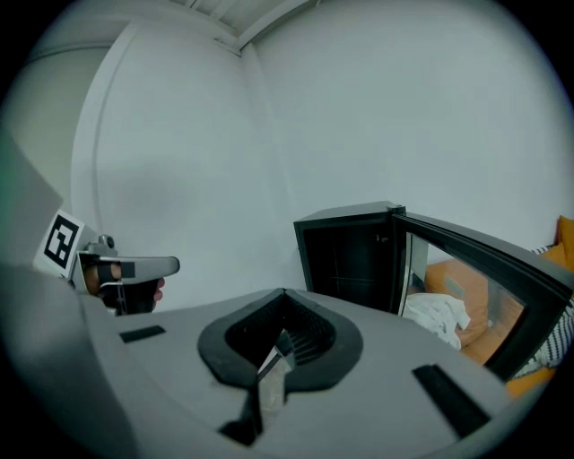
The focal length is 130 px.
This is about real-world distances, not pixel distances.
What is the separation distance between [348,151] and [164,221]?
0.92m

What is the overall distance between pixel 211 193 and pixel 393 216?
73.0 centimetres

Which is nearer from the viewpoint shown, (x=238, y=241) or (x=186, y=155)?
(x=186, y=155)

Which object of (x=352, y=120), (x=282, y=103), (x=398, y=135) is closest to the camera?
(x=398, y=135)

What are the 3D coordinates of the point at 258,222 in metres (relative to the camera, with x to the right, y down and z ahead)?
(-0.173, -0.026, 0.829)

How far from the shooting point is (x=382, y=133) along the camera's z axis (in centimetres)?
51.0

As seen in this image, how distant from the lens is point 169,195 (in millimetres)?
446

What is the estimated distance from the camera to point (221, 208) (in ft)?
2.10

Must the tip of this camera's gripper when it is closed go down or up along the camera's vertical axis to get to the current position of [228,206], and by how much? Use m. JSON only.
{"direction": "up", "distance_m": 0.160}

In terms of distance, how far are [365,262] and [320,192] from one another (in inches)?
18.46

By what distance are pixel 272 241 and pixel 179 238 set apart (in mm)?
556

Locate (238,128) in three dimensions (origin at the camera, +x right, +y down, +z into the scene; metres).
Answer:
(-0.311, -0.633, 0.730)

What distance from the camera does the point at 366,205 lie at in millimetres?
552

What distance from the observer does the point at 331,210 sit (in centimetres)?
66.9

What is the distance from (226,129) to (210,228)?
1.943ft

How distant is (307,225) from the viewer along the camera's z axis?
498 millimetres

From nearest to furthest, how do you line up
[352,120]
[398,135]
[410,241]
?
[410,241] → [398,135] → [352,120]

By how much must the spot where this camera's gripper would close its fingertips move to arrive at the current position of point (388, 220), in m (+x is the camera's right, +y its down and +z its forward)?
(0.309, -0.071, 0.239)

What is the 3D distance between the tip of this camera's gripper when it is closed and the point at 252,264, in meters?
0.71

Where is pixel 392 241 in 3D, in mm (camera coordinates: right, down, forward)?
(330, 46, 358)

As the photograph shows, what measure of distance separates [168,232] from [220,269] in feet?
0.96

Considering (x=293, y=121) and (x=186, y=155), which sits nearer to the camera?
(x=186, y=155)

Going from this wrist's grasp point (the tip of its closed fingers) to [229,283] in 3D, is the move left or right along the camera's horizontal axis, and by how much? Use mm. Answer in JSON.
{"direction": "left", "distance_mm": 288}

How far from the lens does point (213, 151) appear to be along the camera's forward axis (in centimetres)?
60.7

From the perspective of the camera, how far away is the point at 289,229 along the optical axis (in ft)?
2.94

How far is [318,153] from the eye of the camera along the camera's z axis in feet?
2.35

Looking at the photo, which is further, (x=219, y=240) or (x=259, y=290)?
(x=259, y=290)
